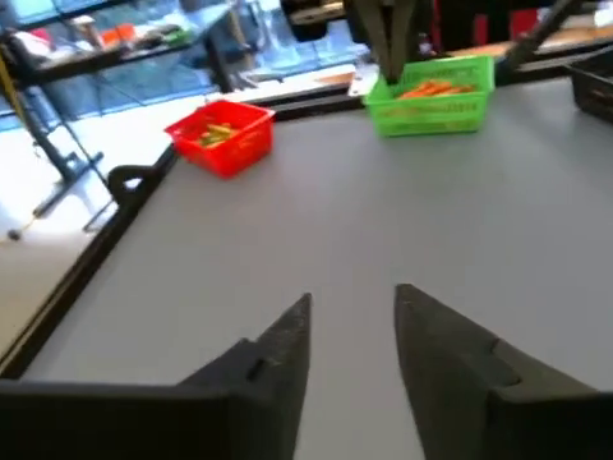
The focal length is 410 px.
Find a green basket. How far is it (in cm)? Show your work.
Position in the image: (438, 114)
Edges: (364, 100), (489, 92)
Size in the image = sqrt((489 - 364)^2 + (100 - 92)^2) = 125 px
Real size: about 15.1 cm
Depth = focal length * real size / size in the image = 410 * 15.1 / 125 = 49.5 cm
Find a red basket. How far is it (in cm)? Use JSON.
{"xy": [229, 157], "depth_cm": 56.1}
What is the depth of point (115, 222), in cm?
53.2
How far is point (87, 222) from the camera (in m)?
2.357
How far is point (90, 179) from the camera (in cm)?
280.4
